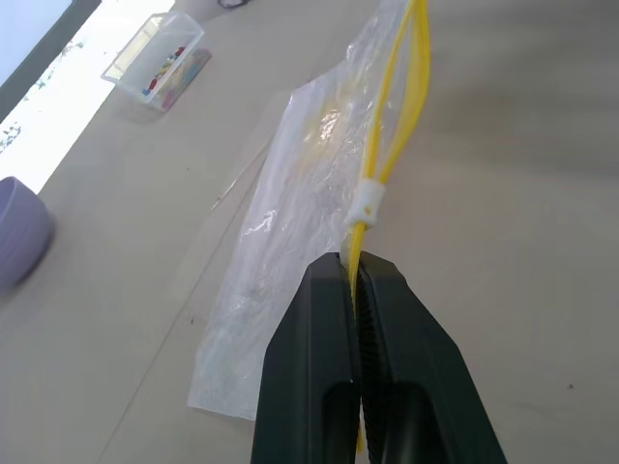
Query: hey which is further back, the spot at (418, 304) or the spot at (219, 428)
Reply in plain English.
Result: The spot at (219, 428), it's more distant.
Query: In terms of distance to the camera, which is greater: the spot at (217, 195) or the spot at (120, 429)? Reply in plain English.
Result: That would be the spot at (217, 195).
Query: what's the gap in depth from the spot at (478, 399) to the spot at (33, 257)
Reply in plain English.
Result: Roughly 28.4cm.
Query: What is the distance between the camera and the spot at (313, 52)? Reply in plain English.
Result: About 28.6cm.
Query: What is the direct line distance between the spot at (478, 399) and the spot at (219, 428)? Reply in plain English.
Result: Looks like 15.7cm.
